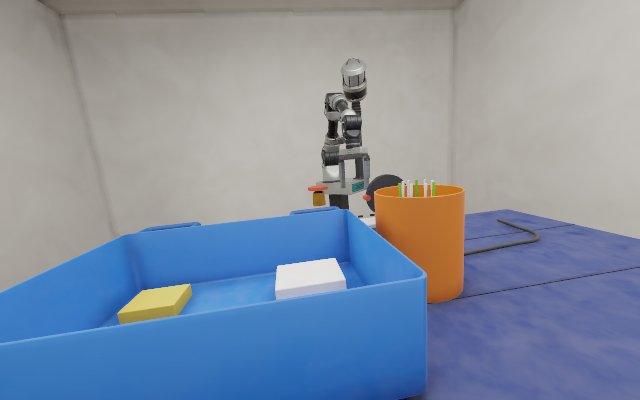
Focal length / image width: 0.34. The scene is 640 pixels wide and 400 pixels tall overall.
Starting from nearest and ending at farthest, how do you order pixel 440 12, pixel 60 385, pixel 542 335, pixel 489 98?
1. pixel 60 385
2. pixel 542 335
3. pixel 489 98
4. pixel 440 12

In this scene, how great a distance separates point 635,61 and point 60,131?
173.18 inches

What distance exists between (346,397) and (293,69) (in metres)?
2.988

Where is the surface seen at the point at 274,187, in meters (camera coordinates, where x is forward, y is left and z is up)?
(2.893, 0.554, 0.152)

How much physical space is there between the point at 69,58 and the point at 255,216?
2428 millimetres

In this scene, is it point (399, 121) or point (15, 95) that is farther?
point (399, 121)

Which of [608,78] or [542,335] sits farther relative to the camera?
[608,78]

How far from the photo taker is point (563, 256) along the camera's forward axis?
0.575 meters

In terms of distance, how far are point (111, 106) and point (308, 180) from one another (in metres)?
2.234

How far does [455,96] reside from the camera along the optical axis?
9.693 feet

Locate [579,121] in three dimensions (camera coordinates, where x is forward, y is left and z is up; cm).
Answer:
(174.9, -191.0, 57.8)

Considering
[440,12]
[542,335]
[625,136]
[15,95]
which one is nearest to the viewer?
[542,335]

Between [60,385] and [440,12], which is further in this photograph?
[440,12]

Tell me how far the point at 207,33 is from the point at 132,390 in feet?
10.424

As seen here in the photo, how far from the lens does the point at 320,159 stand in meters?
2.912

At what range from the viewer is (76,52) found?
2.392m

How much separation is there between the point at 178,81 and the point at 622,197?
386.7cm

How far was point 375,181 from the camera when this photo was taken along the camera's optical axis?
2.689 ft

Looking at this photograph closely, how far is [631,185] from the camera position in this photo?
1.519 m

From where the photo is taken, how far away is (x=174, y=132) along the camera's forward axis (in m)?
2.638

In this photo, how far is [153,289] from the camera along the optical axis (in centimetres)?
51.6

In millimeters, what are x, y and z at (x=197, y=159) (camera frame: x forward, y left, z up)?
(2718, 1401, 463)

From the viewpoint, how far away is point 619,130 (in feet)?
5.074
